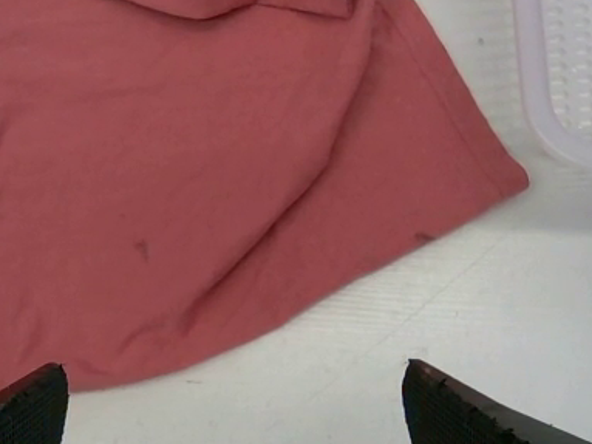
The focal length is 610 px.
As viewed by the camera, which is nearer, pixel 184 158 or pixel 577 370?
pixel 577 370

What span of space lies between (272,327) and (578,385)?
0.633 ft

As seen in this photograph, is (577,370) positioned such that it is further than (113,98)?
No

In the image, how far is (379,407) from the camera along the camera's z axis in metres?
0.385

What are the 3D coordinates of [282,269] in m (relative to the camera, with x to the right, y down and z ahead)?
(-0.010, 0.032, 0.405)

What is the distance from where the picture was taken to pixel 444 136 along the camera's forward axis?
416 millimetres

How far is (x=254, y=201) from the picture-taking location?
16.40 inches

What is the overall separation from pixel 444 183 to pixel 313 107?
10.1 cm

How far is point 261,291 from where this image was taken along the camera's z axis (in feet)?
1.322

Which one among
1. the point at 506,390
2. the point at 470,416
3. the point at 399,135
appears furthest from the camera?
the point at 399,135

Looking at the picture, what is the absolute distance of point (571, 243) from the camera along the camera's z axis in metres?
0.399

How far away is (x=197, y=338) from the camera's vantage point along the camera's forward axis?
39.8 centimetres

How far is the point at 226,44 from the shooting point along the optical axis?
44.3cm

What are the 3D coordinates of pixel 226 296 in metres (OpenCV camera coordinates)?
(-0.047, 0.050, 0.404)

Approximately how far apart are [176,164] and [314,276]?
0.408 feet

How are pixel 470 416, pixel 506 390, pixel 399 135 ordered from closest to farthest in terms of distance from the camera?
pixel 470 416, pixel 506 390, pixel 399 135

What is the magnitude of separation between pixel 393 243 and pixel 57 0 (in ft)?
1.007

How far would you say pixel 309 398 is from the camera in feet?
1.276

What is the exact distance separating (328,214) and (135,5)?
8.33 inches

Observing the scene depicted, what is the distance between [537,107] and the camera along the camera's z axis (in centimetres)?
41.8

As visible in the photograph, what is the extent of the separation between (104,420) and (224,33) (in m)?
0.283

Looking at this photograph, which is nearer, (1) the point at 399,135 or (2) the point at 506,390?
(2) the point at 506,390

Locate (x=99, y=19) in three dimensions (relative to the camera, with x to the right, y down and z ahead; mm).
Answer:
(-146, -149, 455)
